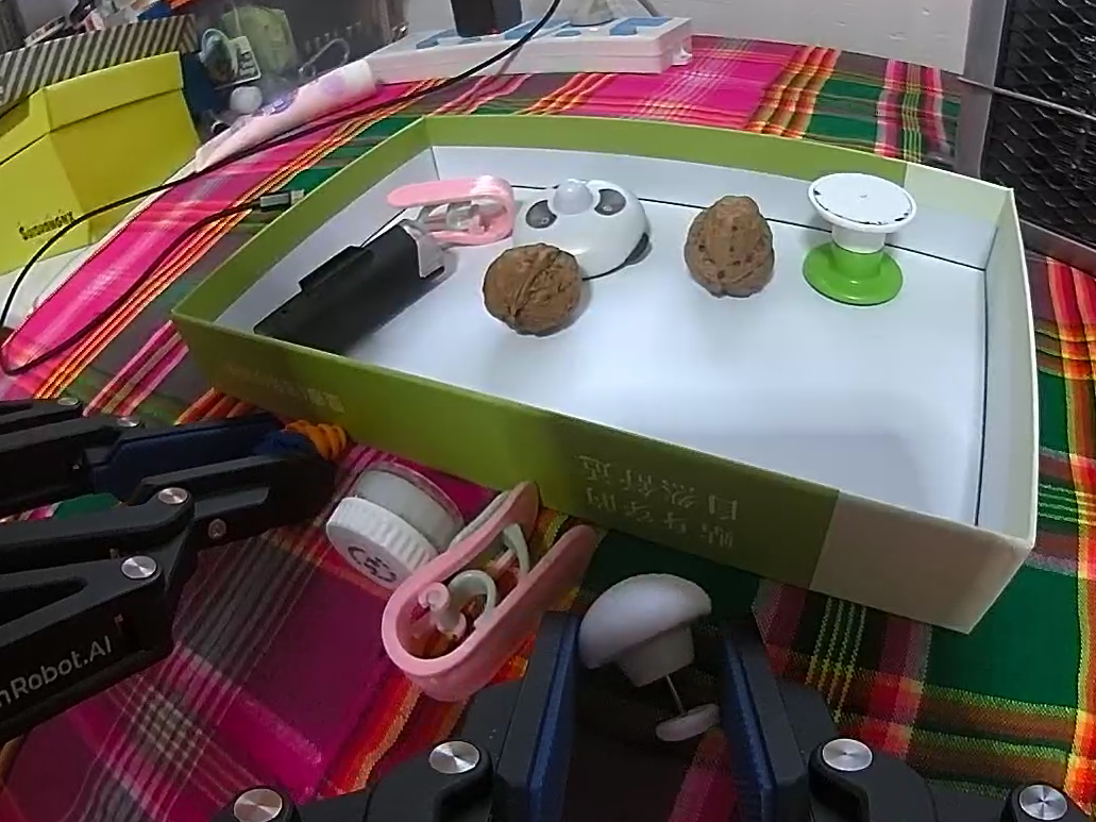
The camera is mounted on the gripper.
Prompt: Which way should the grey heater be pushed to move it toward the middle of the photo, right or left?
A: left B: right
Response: A

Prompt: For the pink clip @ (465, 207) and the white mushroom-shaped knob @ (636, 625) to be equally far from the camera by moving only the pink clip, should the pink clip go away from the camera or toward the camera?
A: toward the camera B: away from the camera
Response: A

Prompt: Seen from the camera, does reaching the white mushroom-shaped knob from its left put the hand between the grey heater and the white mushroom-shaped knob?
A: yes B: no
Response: B

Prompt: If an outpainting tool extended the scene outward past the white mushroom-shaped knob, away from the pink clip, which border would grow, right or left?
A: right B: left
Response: A

